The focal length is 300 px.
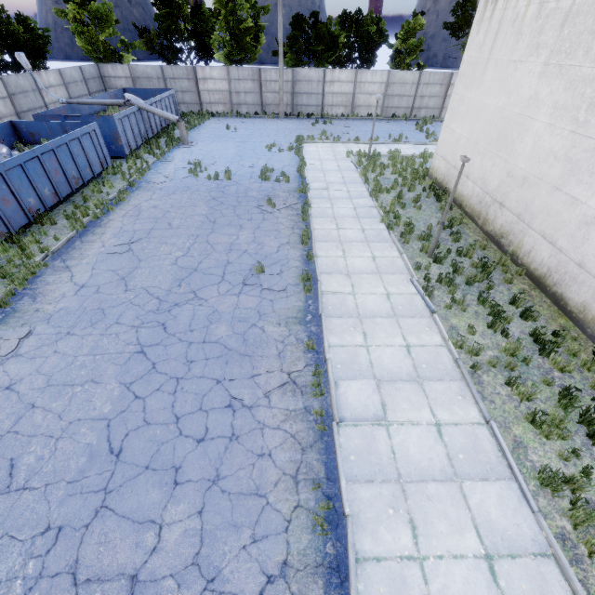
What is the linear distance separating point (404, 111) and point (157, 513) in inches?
1373

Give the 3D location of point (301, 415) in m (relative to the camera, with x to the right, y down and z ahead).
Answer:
(0.08, 2.37, 6.00)

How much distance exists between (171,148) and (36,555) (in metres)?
21.1

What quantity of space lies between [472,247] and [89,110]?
2597cm

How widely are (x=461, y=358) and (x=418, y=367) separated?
1156 millimetres

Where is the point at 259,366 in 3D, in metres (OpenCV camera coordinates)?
(-0.87, 1.59, 6.85)

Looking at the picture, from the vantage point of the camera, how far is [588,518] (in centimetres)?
446

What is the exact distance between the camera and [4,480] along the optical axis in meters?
5.03

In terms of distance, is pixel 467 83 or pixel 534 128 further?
pixel 467 83

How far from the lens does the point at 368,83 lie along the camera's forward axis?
90.2ft

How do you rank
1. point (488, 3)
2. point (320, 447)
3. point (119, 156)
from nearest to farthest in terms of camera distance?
point (320, 447) < point (488, 3) < point (119, 156)

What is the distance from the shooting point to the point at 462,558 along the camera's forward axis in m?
4.38

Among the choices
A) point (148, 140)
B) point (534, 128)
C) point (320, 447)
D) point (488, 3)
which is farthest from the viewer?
point (148, 140)

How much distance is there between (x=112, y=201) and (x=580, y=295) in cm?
1743

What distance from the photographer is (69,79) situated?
22.9m

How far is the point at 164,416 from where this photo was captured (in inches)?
233

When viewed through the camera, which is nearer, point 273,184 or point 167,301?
point 167,301

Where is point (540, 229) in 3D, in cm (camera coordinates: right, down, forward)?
(750, -211, 917)

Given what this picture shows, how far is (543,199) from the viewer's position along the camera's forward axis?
907cm

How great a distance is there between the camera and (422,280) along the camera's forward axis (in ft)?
31.0

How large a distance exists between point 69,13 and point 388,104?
28.9 metres

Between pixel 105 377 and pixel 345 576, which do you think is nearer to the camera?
pixel 345 576

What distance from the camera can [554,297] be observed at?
869 centimetres
